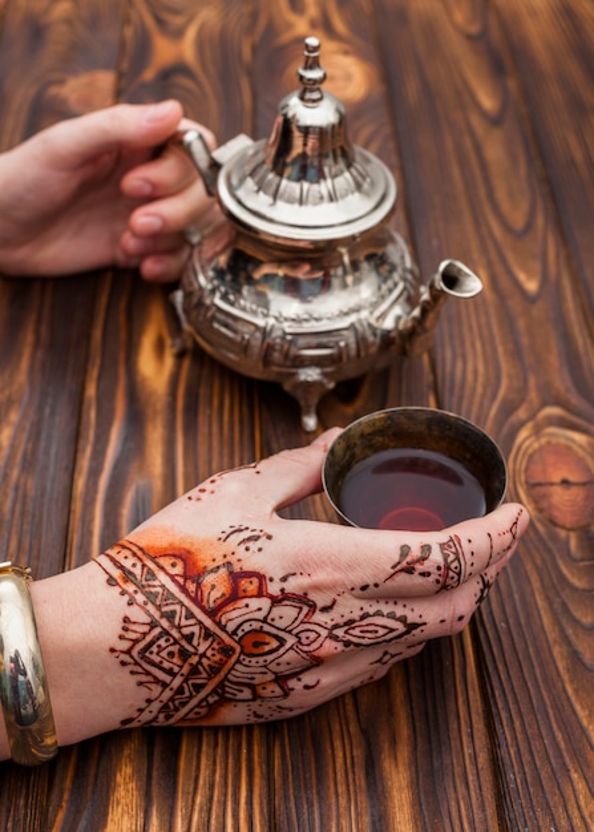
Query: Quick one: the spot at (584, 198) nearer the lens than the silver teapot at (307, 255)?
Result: No
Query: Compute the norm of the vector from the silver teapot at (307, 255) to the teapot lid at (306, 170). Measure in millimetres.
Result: 37 mm
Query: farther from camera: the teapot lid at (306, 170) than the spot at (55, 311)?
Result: No
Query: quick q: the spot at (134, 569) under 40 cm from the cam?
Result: No
